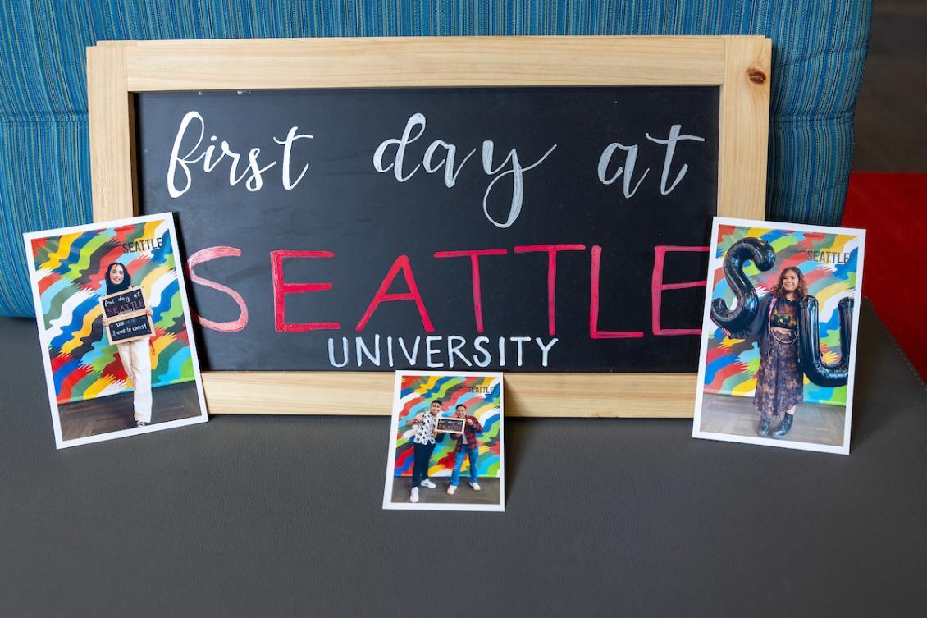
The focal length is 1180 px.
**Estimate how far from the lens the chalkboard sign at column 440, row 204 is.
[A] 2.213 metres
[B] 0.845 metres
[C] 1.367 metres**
B

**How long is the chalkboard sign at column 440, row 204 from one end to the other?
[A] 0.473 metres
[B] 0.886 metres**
A

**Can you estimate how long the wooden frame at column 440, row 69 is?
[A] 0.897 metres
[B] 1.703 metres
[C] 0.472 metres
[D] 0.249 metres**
C

